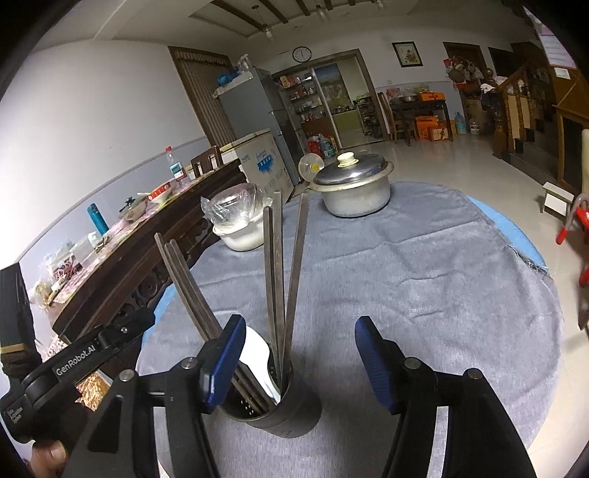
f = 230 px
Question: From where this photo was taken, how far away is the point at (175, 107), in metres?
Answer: Depth: 1.77 m.

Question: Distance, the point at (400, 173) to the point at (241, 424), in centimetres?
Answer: I get 270 cm.

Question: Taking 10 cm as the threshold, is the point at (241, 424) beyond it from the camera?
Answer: Yes.

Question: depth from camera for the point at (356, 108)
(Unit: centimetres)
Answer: Its depth is about 392 cm.

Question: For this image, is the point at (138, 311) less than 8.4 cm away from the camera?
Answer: No.

